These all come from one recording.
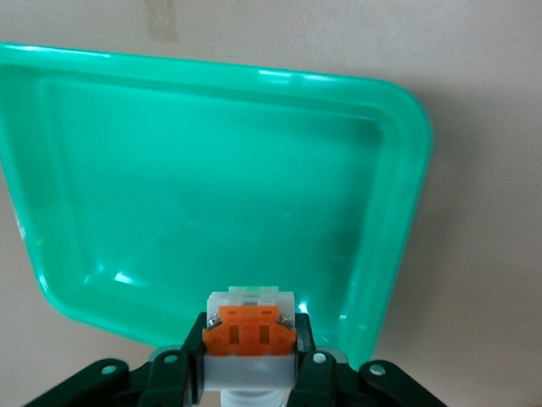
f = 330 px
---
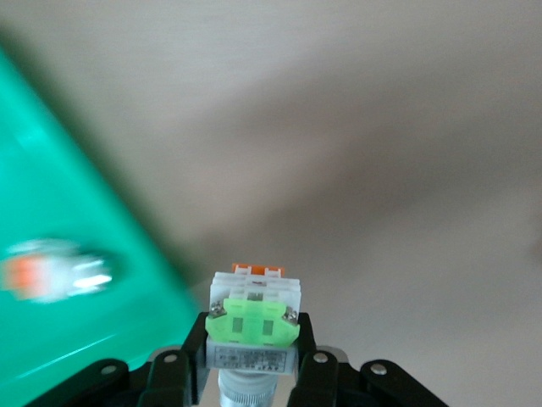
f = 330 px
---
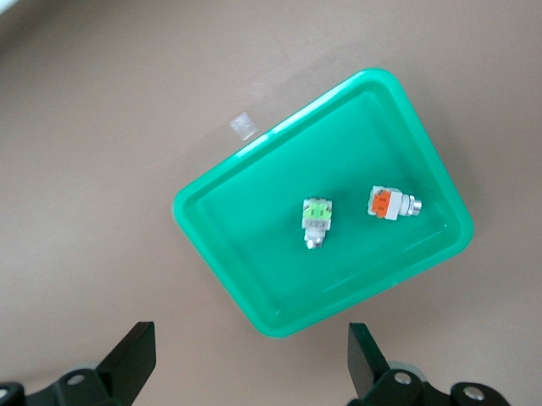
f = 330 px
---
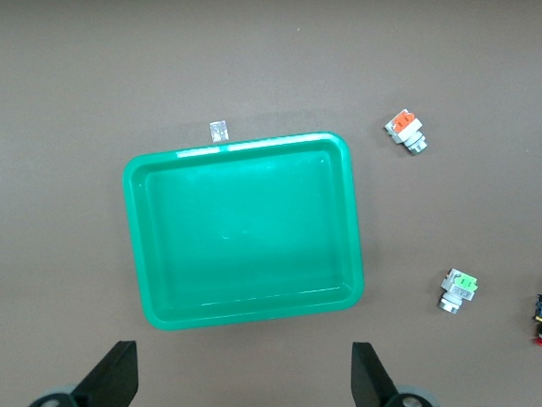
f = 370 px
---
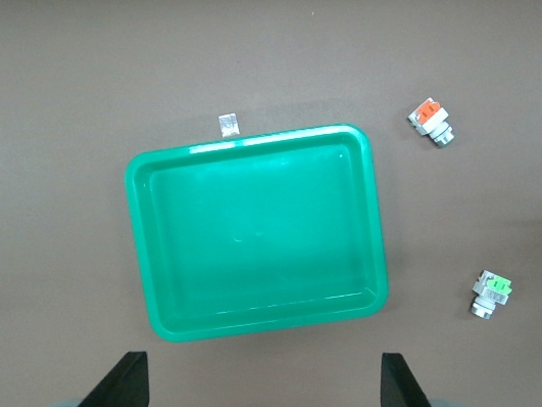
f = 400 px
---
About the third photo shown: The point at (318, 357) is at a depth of 521 millimetres.
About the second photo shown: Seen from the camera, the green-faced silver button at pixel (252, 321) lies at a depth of 132 millimetres.
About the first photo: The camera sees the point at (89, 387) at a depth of 98 millimetres.
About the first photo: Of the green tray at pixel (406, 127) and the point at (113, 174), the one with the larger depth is the point at (113, 174).
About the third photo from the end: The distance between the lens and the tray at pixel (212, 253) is 458 millimetres.
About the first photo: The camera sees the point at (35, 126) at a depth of 281 millimetres.
